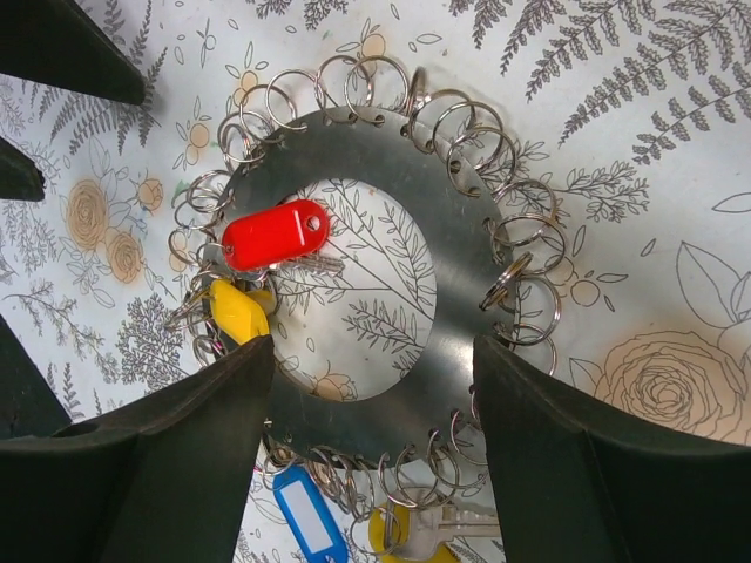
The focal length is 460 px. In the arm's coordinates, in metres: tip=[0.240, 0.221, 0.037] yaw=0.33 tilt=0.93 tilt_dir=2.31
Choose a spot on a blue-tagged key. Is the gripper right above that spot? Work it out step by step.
Blue-tagged key: at (309, 516)
Going straight down, the gripper lands at: (404, 335)
Error right in the picture ~ -0.043 m
Error up in the picture ~ -0.080 m
Picture right, in the arm's axes = (cos(yaw), sin(yaw)) = (cos(0.33), sin(0.33)) = (0.946, 0.324)
Picture up, in the arm's axes = (-sin(yaw), cos(yaw)) = (-0.324, 0.946)
Move = error right * picture right + error up * picture up = -0.043 * (0.946, 0.324) + (-0.080) * (-0.324, 0.946) = (-0.015, -0.090) m
New position = tip + move = (0.240, 0.221) + (-0.015, -0.090) = (0.225, 0.131) m
Length of the move = sqrt((-0.015)**2 + (-0.090)**2) = 0.091 m
Lined up (within 0.02 m)? 0.091 >= 0.02, so no
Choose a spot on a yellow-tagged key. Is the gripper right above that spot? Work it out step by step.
Yellow-tagged key: at (238, 316)
Going straight down, the gripper lands at: (404, 335)
Error right in the picture ~ -0.062 m
Error up in the picture ~ 0.007 m
Picture right, in the arm's axes = (cos(yaw), sin(yaw)) = (cos(0.33), sin(0.33)) = (0.946, 0.324)
Picture up, in the arm's axes = (-sin(yaw), cos(yaw)) = (-0.324, 0.946)
Move = error right * picture right + error up * picture up = -0.062 * (0.946, 0.324) + 0.007 * (-0.324, 0.946) = (-0.061, -0.013) m
New position = tip + move = (0.240, 0.221) + (-0.061, -0.013) = (0.179, 0.208) m
Length of the move = sqrt((-0.061)**2 + (-0.013)**2) = 0.062 m
Lined up (within 0.02 m)? 0.062 >= 0.02, so no
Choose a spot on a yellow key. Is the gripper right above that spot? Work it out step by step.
Yellow key: at (377, 527)
Going straight down, the gripper lands at: (404, 335)
Error right in the picture ~ -0.004 m
Error up in the picture ~ -0.067 m
Picture right, in the arm's axes = (cos(yaw), sin(yaw)) = (cos(0.33), sin(0.33)) = (0.946, 0.324)
Picture up, in the arm's axes = (-sin(yaw), cos(yaw)) = (-0.324, 0.946)
Move = error right * picture right + error up * picture up = -0.004 * (0.946, 0.324) + (-0.067) * (-0.324, 0.946) = (0.018, -0.065) m
New position = tip + move = (0.240, 0.221) + (0.018, -0.065) = (0.258, 0.156) m
Length of the move = sqrt(0.018**2 + (-0.065)**2) = 0.067 m
Lined up (within 0.02 m)? 0.067 >= 0.02, so no
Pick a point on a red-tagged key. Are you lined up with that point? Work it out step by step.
Red-tagged key: at (288, 231)
Going straight down, the gripper lands at: (404, 335)
Error right in the picture ~ -0.047 m
Error up in the picture ~ 0.039 m
Picture right, in the arm's axes = (cos(yaw), sin(yaw)) = (cos(0.33), sin(0.33)) = (0.946, 0.324)
Picture up, in the arm's axes = (-sin(yaw), cos(yaw)) = (-0.324, 0.946)
Move = error right * picture right + error up * picture up = -0.047 * (0.946, 0.324) + 0.039 * (-0.324, 0.946) = (-0.057, 0.022) m
New position = tip + move = (0.240, 0.221) + (-0.057, 0.022) = (0.183, 0.243) m
Length of the move = sqrt((-0.057)**2 + 0.022**2) = 0.061 m
Lined up (within 0.02 m)? 0.061 >= 0.02, so no
